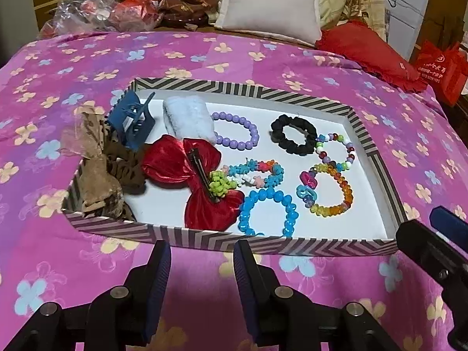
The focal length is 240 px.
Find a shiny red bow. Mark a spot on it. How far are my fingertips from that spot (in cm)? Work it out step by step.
Where the fingertips would meet: pixel (202, 248), depth ≈ 13.1 cm
Shiny red bow: pixel (164, 163), depth ≈ 21.9 cm
Forward = object depth − fingertip depth = 21.9 − 13.1 = 8.8 cm
Right of the fingertips ≈ -3.5 cm
Down from the fingertips ≈ -5.5 cm
Distance = √(forward² + right² + down²) = √(8.8² + (-3.5)² + (-5.5)²) = 11.0 cm
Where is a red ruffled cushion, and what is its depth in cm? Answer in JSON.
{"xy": [353, 40], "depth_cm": 58.9}
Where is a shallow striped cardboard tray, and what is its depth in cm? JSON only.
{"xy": [143, 232], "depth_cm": 17.9}
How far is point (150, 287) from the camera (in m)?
0.08
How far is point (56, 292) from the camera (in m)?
0.16
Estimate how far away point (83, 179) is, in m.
0.17
